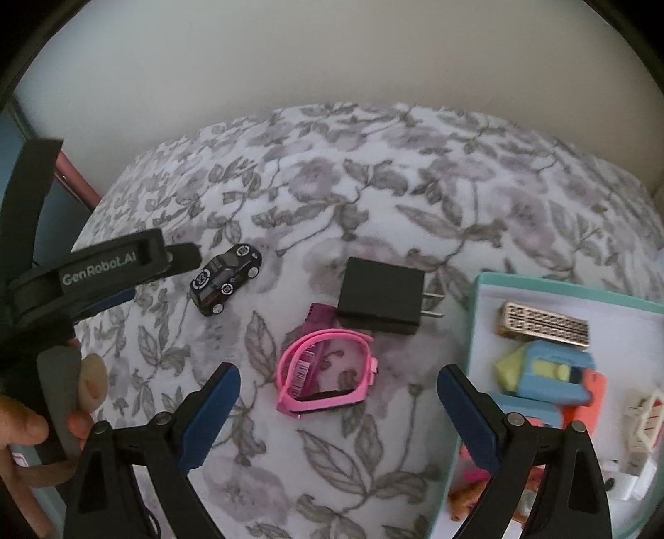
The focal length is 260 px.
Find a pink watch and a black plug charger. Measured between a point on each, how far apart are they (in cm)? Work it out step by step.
Pink watch: at (301, 362), depth ≈ 16.2 cm
Black plug charger: at (381, 296), depth ≈ 15.3 cm
Gap across the image ≈ 6.6 cm
Depth gap = 16.2 - 15.3 = 0.9 cm
Total distance = √(gap across the image² + depth gap²) = √(6.6² + 0.9²) = 6.7 cm
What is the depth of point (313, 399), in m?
0.137
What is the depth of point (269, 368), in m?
0.176
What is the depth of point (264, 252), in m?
0.220
